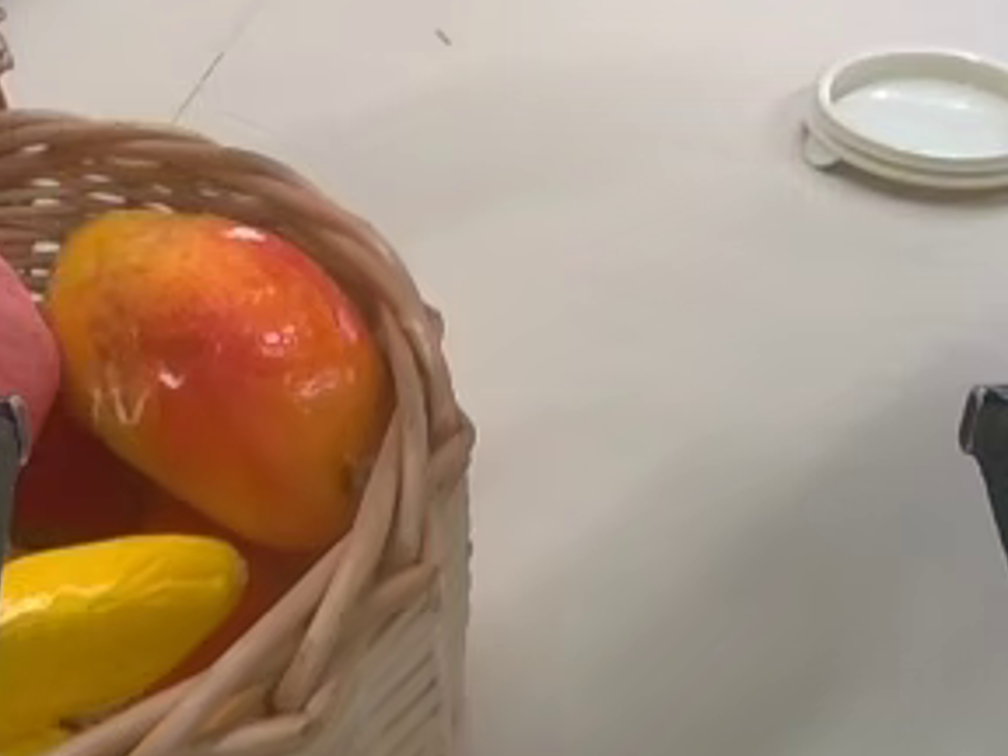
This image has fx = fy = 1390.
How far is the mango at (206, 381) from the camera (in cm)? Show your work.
Actual size ~ 5.5 cm
Edge pixels: (144, 476), (295, 249)
Size in pixels = sqrt((295 - 144)**2 + (476 - 249)**2) = 273 px
Distance from the camera = focal length * actual size / size in pixels = 1390 * 5.5 / 273 = 28.0 cm
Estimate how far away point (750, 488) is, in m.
0.358
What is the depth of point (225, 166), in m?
0.317
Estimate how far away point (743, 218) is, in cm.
46.5
